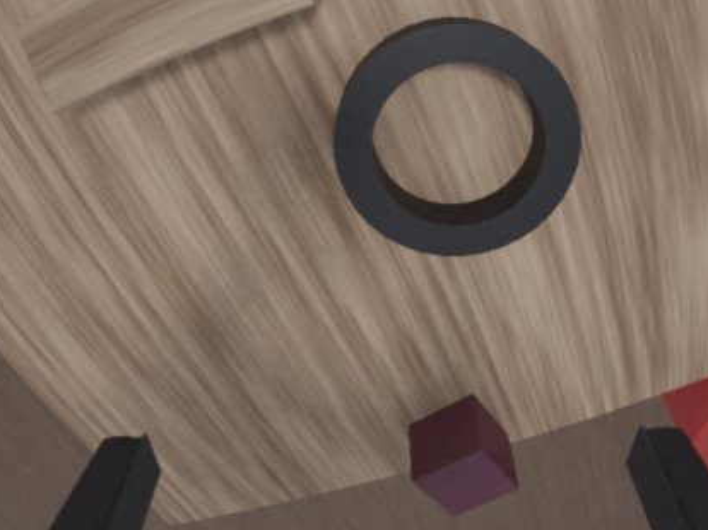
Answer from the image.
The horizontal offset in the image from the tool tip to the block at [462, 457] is 4.4cm to the right.
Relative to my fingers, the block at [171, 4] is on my left.
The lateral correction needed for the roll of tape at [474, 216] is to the right.
